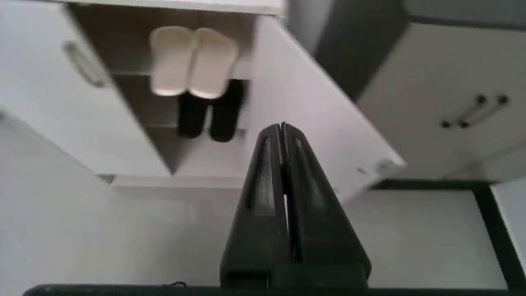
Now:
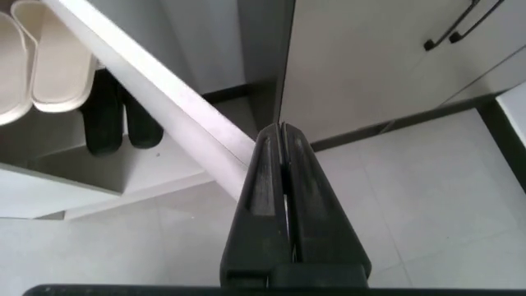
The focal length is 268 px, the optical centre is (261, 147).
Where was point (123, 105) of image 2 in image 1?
[209, 106]
